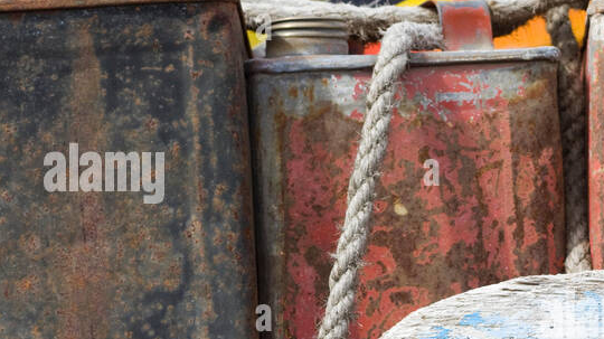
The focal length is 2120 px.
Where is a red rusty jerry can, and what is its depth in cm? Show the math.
Location: (426, 185)
Endpoints: (265, 325), (553, 49)
Apparent size = sqrt((553 - 265)^2 + (325 - 49)^2) = 399 px
Physical size ≈ 19.7 cm
Depth = focal length * physical size / apparent size = 2120 * 19.7 / 399 = 104.7 cm
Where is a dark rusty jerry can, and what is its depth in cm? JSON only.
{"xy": [97, 273], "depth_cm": 100.7}
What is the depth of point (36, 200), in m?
1.004
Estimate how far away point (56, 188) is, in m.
1.005
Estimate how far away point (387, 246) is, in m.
1.048
